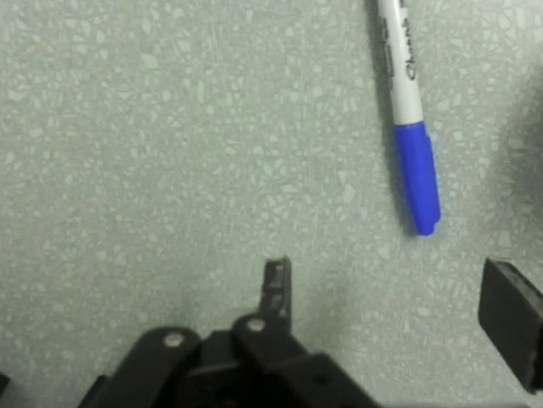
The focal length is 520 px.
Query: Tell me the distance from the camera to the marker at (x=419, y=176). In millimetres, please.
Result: 231 mm
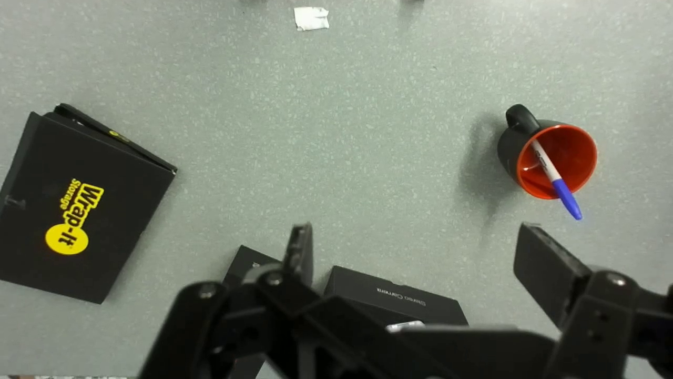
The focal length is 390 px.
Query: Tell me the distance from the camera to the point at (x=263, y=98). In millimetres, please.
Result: 507 mm
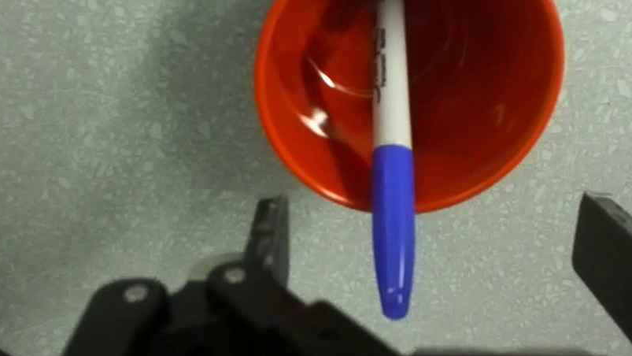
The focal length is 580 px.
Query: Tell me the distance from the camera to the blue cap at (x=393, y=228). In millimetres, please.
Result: 182 mm
